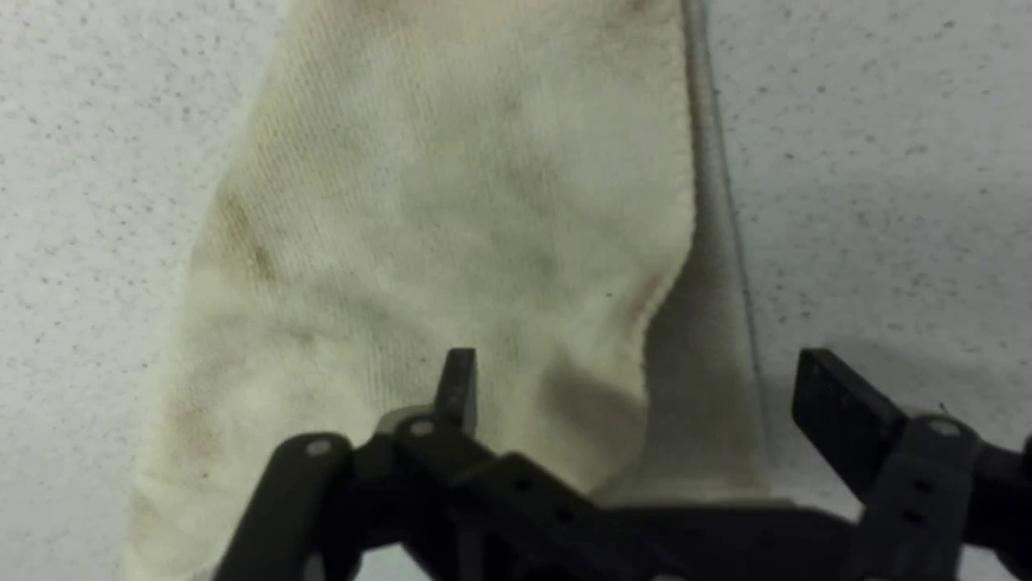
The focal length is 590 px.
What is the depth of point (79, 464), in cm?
25.6
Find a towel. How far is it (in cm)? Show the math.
Location: (453, 208)
Edge pixels: (184, 290), (668, 290)
Size in pixels = 668 − 184 = 484 px
Actual size ≈ 16.3 cm
Depth = focal length × actual size / size in pixels = 590 × 16.3 / 484 = 19.9 cm
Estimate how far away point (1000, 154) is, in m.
0.157
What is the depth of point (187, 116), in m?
0.185
